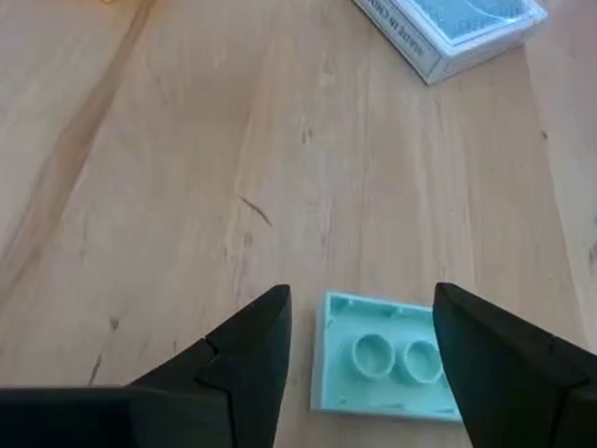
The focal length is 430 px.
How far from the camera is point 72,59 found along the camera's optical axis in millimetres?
150

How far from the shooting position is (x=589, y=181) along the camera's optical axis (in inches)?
7.81

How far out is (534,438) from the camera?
62mm

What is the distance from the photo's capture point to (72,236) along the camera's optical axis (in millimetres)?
124

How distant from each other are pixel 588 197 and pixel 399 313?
12.9 cm

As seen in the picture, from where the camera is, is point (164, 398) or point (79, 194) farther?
point (79, 194)

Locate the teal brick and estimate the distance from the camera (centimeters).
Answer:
(382,363), 12.2 centimeters

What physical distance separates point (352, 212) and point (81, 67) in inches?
4.20

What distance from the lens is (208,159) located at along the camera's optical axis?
0.481 ft

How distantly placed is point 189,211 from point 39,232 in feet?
0.134

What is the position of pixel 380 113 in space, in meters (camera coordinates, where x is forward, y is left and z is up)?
(0.179, -0.035, 0.047)

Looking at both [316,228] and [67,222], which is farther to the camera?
[316,228]

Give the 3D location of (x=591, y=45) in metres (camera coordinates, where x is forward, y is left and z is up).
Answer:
(0.259, -0.186, 0.114)

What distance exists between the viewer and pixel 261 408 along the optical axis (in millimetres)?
75

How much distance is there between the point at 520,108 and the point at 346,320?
154 mm

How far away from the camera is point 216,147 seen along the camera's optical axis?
0.150 meters

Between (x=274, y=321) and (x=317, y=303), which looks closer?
(x=274, y=321)

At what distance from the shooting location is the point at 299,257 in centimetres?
13.9
